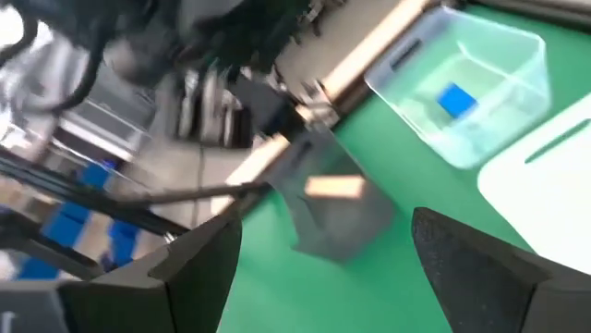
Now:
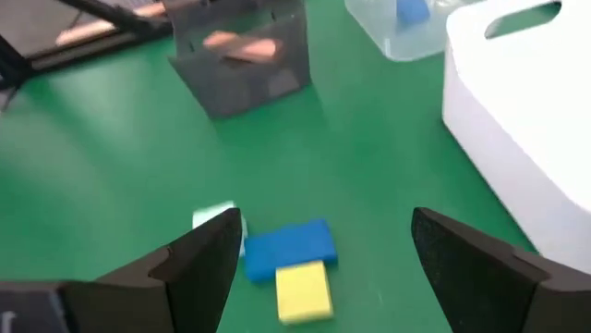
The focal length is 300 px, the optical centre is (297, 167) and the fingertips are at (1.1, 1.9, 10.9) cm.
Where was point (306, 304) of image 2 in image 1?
out of view
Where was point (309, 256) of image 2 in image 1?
out of view
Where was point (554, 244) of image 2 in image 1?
out of view
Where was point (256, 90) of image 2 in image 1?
[354, 226]
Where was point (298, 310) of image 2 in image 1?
out of view
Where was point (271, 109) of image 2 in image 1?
[372, 246]
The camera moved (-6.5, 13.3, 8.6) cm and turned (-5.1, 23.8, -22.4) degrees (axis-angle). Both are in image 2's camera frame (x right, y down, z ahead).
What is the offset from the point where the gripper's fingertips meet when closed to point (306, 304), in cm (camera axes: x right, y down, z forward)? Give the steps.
Same point in image 1: out of view, so can't triangulate
Depth: about 17.9 cm
Right of the camera = (x - centre x) * depth / focal length = (306 - 297) * 17.9 / 300 = 0.5 cm
Down from the camera = (y - centre y) * depth / focal length = (304 - 167) * 17.9 / 300 = 8.2 cm
From the fingertips = (right, down, depth) - fingertips = (0.5, 8.2, 17.9) - (1.1, 1.9, 10.9) = (-0.6, 6.3, 7.0) cm
Is that point where the fingertips would close? no
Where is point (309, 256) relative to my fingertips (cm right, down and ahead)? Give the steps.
Same point in image 1: out of view, so can't triangulate
Depth: about 19.7 cm
Right of the camera = (x - centre x) * depth / focal length = (309 - 297) * 19.7 / 300 = 0.8 cm
Down from the camera = (y - centre y) * depth / focal length = (256 - 167) * 19.7 / 300 = 5.8 cm
From the fingertips = (right, down, depth) - fingertips = (0.8, 5.8, 19.7) - (1.1, 1.9, 10.9) = (-0.3, 3.9, 8.8) cm
Is that point where the fingertips would close? no
